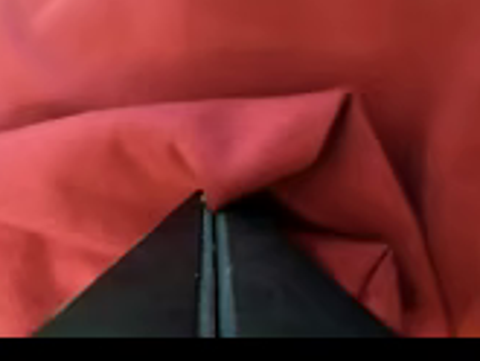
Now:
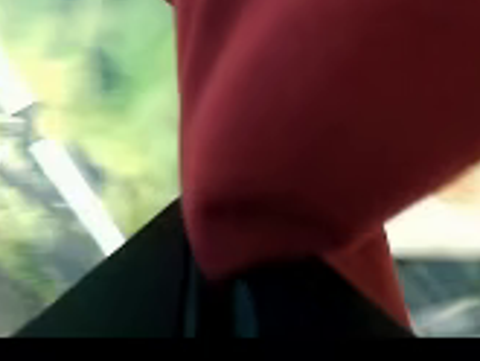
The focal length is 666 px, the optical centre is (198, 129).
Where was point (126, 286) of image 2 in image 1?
on the gripper
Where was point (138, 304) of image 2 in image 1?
on the gripper
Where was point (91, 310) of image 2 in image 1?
on the gripper
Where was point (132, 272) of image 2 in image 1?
on the gripper
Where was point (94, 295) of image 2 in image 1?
on the gripper
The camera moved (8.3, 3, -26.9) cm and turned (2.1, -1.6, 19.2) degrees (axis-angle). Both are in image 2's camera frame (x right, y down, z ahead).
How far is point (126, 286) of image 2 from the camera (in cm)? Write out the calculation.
Same point in image 1: it moves with the camera, so can't triangulate
Depth ≈ 11.2 cm
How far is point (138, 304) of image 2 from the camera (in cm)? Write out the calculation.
Same point in image 1: it moves with the camera, so can't triangulate
Depth ≈ 10.6 cm
